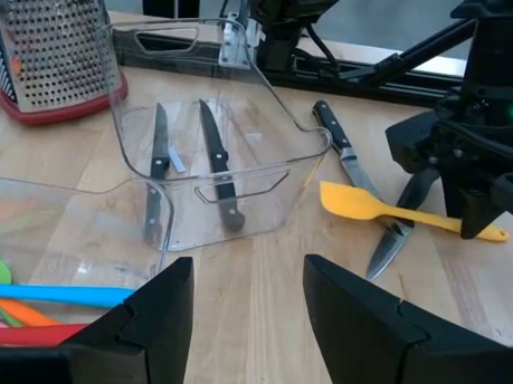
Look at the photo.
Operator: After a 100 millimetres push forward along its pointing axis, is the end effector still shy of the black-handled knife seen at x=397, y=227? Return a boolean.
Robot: true
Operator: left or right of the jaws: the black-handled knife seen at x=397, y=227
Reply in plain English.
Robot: The black-handled knife seen at x=397, y=227 is positioned to the gripper's right.
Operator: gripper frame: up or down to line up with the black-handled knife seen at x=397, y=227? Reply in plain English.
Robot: In the gripper's frame, pointing straight at the black-handled knife seen at x=397, y=227 requires the gripper to move down.
